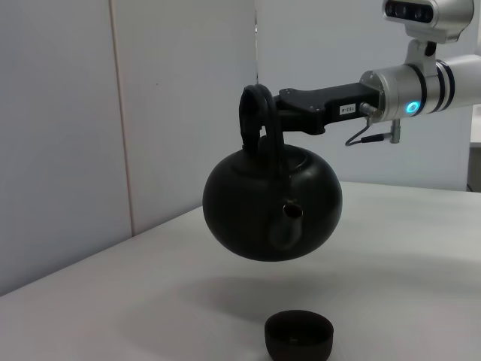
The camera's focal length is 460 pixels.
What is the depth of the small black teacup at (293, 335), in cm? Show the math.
Physical size ≈ 4.9 cm
Edges: (264, 335), (333, 335)
Size in the image = 333 - 264 = 69 px
Distance = focal length * physical size / size in the image = 460 * 4.9 / 69 = 32.7 cm
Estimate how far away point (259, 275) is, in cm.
49.1
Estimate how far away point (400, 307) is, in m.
0.41
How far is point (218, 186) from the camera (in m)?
0.37
